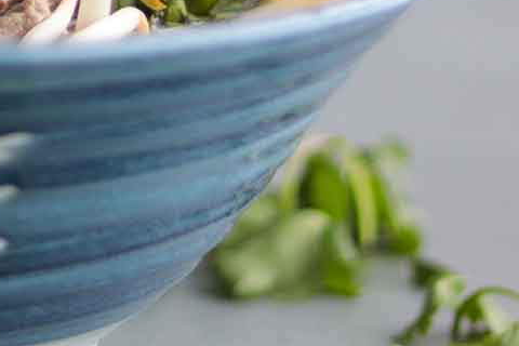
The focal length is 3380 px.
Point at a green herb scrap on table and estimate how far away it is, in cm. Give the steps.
Position in the image: (320, 224)
Endpoints: (218, 287), (409, 155)
Span in pixels = √((409 − 218)² + (287 − 155)²) = 232 px
True span ≈ 4.7 cm
Distance from the camera = focal length × true span / span in pixels = 3380 × 4.7 / 232 = 68.5 cm
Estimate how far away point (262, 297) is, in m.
0.666
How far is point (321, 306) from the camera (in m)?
0.660
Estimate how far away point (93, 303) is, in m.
0.525
